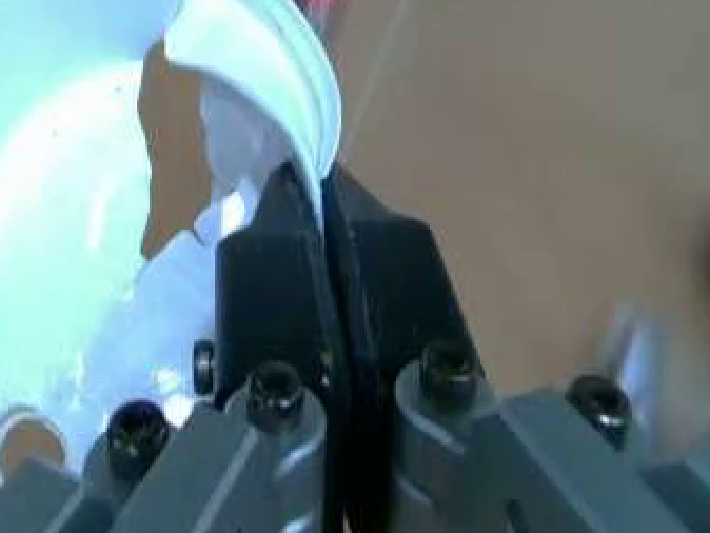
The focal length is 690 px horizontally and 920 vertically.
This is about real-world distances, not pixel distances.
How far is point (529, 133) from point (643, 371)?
6.17 inches

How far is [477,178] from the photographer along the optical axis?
490 millimetres

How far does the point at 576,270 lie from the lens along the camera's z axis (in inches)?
18.13

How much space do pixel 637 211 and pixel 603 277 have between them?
0.195 ft

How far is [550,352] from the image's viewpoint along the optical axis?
16.65 inches

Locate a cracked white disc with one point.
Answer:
(24,323)

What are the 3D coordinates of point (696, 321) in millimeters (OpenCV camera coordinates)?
(204, 24, 454)

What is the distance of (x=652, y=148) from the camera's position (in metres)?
0.535

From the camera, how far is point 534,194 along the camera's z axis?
49.0 centimetres

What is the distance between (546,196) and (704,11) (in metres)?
0.266

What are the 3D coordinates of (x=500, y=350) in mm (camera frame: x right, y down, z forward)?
(82, 36, 418)

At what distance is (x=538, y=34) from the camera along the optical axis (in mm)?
591

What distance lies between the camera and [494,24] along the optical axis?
59.1cm

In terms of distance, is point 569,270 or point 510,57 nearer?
point 569,270

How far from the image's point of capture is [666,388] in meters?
0.424

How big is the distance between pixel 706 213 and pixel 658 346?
109 mm
